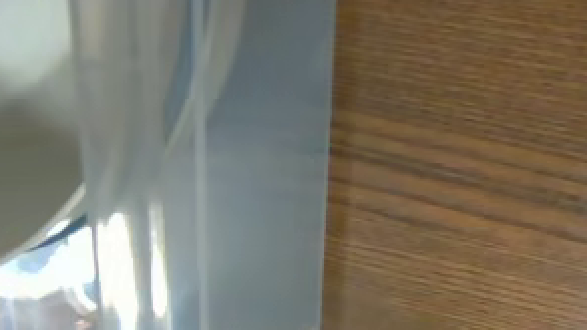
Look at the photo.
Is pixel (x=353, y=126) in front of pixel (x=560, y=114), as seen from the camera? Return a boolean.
false
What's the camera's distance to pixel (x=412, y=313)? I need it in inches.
9.6
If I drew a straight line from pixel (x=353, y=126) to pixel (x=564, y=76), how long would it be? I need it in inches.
3.0
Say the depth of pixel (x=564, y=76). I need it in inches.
7.8
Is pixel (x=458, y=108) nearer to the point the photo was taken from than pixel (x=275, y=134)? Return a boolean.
true
